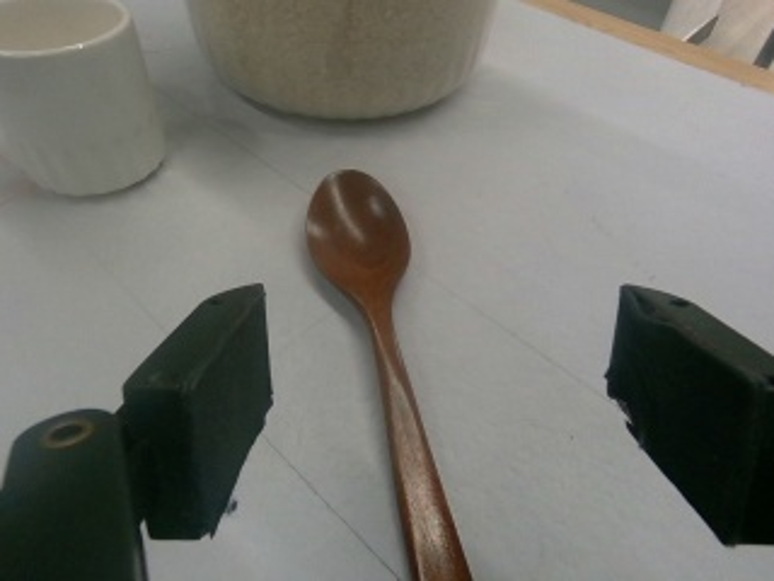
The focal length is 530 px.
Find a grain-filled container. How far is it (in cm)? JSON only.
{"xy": [339, 59], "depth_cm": 24.7}
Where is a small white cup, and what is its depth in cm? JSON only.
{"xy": [49, 68], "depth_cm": 19.1}
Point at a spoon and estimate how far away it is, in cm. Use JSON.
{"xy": [356, 233], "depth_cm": 20.6}
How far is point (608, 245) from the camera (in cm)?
23.9
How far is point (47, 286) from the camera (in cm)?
20.4
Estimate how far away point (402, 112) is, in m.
0.286
